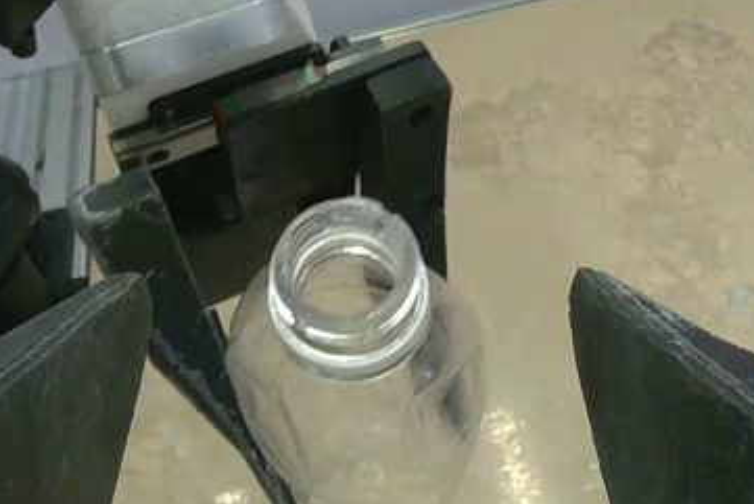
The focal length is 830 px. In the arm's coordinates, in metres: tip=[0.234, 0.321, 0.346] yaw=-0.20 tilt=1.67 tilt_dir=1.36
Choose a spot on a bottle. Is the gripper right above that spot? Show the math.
Bottle: at (354, 356)
Going straight down, the gripper lands at: (363, 324)
Offset right in the picture ~ -0.002 m
Offset up in the picture ~ -0.005 m
Picture right, in the arm's axes = (cos(yaw), sin(yaw)) = (cos(-0.20), sin(-0.20)) = (0.980, -0.199)
Picture up, in the arm's axes = (-sin(yaw), cos(yaw)) = (0.199, 0.980)
Move = offset right * picture right + offset up * picture up = -0.002 * (0.980, -0.199) + (-0.005) * (0.199, 0.980) = (-0.003, -0.005) m
Goal = tip + move = (0.234, 0.321) + (-0.003, -0.005) = (0.231, 0.316) m
Distance to move = sqrt((-0.003)**2 + (-0.005)**2) = 0.006 m
Lined up (within 0.02 m)? 0.006 < 0.02, so yes
